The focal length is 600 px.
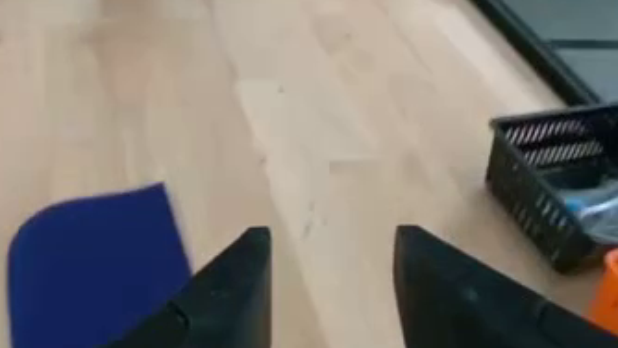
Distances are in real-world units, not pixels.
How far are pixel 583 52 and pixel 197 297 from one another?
2.67m

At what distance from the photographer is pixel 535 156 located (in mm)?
459

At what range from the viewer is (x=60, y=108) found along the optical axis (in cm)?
41.5

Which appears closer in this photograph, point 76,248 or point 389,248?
point 76,248

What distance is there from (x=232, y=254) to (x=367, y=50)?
483 mm

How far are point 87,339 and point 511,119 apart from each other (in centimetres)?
30.7

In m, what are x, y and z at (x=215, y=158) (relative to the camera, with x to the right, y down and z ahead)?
(-0.066, -0.011, 0.415)

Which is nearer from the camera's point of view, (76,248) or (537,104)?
(76,248)

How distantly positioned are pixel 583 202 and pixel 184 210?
0.27 meters

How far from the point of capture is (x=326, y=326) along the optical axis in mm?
342

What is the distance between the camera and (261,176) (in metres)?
0.41

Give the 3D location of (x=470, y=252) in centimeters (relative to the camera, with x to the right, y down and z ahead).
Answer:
(10.6, 5.2, 40.6)

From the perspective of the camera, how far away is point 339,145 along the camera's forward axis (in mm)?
453

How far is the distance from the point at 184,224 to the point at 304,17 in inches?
11.17

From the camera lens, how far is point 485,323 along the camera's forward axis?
2.82 inches

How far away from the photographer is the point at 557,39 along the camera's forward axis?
2504 millimetres

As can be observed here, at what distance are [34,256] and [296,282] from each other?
150 millimetres

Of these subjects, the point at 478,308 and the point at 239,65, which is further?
the point at 239,65

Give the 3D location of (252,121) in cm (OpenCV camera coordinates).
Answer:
(-4.3, -4.0, 45.1)

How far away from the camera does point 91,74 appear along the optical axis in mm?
448

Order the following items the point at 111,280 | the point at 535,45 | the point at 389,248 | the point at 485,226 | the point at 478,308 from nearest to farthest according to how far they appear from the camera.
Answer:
the point at 478,308
the point at 111,280
the point at 389,248
the point at 485,226
the point at 535,45

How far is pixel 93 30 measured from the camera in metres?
0.49

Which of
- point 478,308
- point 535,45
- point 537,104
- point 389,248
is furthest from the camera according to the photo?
point 535,45
